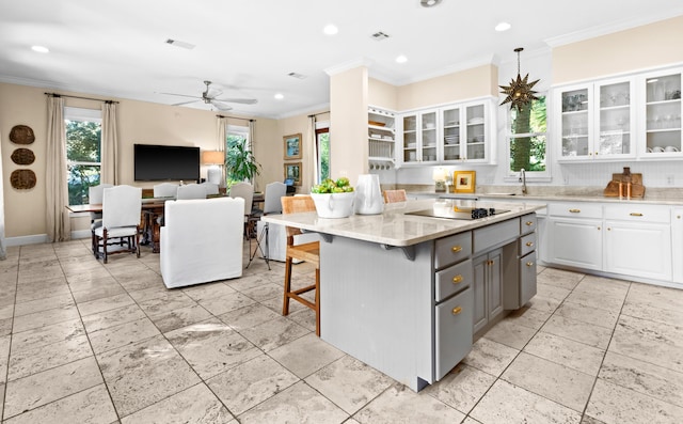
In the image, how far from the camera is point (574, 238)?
397 centimetres

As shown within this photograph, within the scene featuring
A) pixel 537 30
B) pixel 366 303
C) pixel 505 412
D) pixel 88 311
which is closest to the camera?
pixel 505 412

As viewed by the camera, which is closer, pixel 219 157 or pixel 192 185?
pixel 192 185

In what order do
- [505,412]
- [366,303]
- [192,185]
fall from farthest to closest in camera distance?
1. [192,185]
2. [366,303]
3. [505,412]

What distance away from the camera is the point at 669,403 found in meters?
1.73

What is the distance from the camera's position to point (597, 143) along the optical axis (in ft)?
13.3

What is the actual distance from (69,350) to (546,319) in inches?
133

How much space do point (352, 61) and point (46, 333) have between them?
14.8 feet

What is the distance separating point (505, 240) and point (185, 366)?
7.17 feet

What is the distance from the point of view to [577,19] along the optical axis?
3824 mm

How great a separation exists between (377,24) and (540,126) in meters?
2.62

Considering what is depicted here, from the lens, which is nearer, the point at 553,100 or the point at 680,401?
the point at 680,401

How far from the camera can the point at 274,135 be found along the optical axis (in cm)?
944

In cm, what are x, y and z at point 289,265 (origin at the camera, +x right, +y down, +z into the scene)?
(-41, 42, 282)

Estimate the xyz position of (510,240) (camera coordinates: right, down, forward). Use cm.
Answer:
(119, 20, 251)

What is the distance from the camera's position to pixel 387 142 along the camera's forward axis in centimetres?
579

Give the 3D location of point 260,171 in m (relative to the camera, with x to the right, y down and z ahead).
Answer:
(-2.07, -1.04, 9.16)

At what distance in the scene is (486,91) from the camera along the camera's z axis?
4.98 m

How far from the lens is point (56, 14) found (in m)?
3.64

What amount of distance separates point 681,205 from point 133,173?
27.3ft

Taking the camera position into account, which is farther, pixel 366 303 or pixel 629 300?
pixel 629 300

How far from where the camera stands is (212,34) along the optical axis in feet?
13.7

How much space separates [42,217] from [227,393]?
652 centimetres
